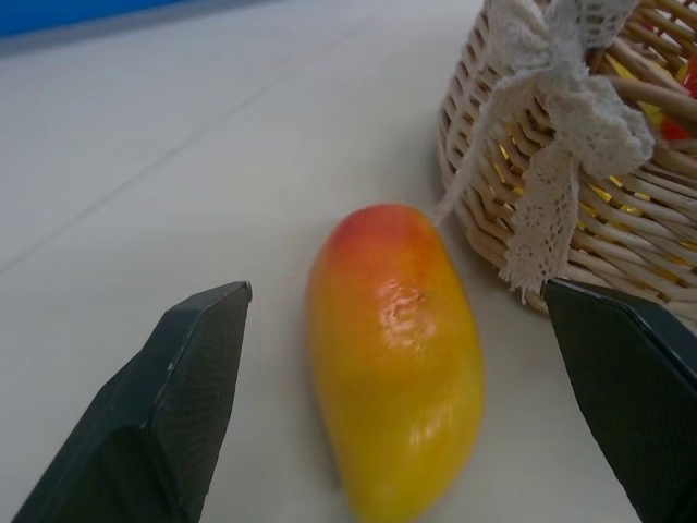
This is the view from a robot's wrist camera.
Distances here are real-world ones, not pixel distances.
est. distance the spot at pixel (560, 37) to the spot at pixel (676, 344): 93 mm
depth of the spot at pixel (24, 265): 206 mm
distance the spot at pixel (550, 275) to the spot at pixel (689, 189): 55 mm
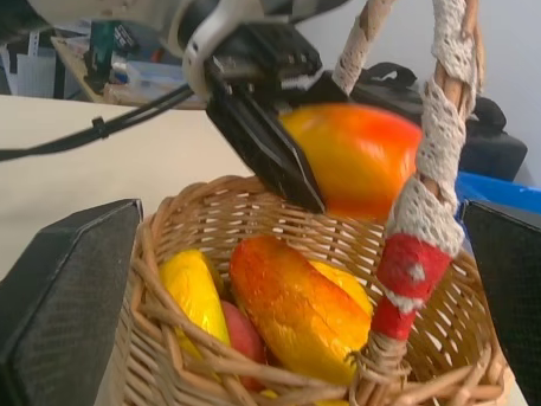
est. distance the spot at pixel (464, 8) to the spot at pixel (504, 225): 78 mm
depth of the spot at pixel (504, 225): 85 mm
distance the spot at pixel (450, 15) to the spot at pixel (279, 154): 100 mm
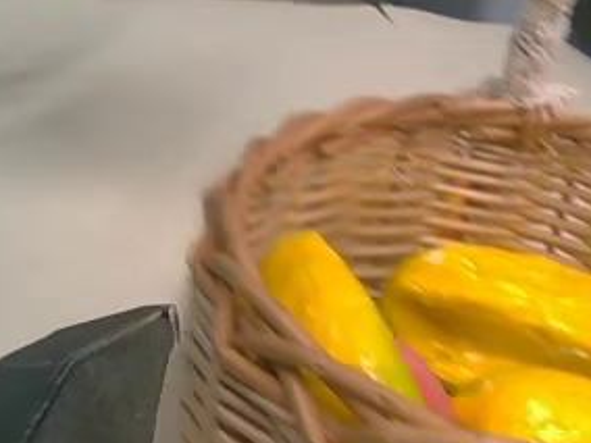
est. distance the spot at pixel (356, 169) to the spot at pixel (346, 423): 144 mm
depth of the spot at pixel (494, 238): 327 mm
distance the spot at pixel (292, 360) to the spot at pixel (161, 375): 65 mm
